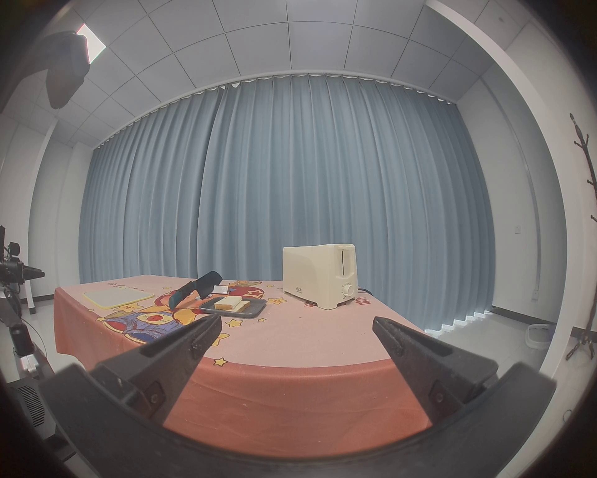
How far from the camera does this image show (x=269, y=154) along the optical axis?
129.2 cm

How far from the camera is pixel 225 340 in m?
0.233

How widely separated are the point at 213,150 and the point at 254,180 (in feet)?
1.802

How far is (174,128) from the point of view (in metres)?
1.382

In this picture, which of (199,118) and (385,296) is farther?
(199,118)

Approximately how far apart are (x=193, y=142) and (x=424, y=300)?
271.4 cm

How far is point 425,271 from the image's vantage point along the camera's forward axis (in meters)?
1.207

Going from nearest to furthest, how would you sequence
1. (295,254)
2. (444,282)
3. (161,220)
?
(295,254), (444,282), (161,220)

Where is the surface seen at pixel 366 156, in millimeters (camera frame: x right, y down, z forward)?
(605, -736, 1287)

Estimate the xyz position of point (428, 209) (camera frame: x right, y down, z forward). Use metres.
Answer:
(1.181, -0.275, 1.229)

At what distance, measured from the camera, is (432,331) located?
1.170 meters

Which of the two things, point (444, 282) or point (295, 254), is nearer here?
point (295, 254)

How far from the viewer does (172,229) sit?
4.301 ft

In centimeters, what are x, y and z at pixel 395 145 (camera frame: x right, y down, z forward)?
(92.3, -90.1, 127.8)

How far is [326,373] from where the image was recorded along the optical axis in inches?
6.34

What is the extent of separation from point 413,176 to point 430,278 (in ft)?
3.112

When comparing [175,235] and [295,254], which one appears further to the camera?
[175,235]

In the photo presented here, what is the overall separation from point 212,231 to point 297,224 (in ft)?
2.402

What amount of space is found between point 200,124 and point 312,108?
119.9 cm

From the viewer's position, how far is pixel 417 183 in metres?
1.249

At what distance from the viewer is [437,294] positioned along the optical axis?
1.190 metres

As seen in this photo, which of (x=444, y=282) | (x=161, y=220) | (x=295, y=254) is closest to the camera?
(x=295, y=254)

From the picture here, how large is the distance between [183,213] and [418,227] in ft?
6.938
